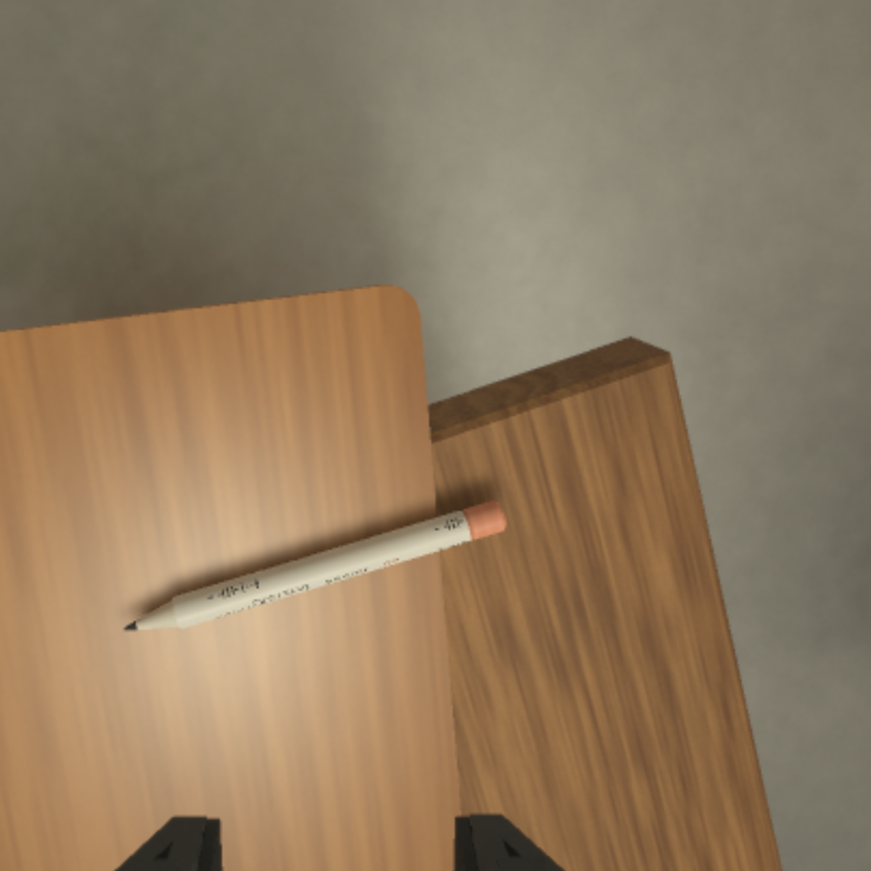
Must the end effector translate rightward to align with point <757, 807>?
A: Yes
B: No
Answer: A
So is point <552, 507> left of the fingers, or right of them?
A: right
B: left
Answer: A
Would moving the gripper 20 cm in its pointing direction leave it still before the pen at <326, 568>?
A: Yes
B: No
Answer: B
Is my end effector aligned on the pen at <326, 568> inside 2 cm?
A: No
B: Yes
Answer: A
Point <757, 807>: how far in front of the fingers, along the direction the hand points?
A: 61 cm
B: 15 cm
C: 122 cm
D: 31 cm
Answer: B
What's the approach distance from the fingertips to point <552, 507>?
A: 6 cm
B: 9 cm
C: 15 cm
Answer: C
